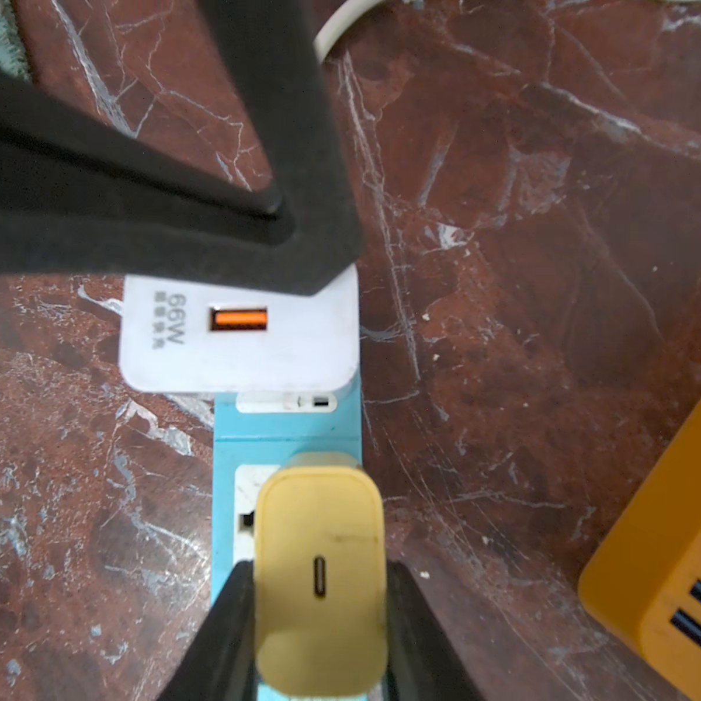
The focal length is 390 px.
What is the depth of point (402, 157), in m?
0.168
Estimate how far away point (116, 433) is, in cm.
16.7
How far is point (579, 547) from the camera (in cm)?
14.3
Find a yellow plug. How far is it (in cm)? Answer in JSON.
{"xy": [320, 512], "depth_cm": 8.4}
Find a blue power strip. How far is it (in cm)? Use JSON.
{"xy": [254, 439], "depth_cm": 12.4}
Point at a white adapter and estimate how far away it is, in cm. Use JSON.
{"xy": [203, 337], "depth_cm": 8.2}
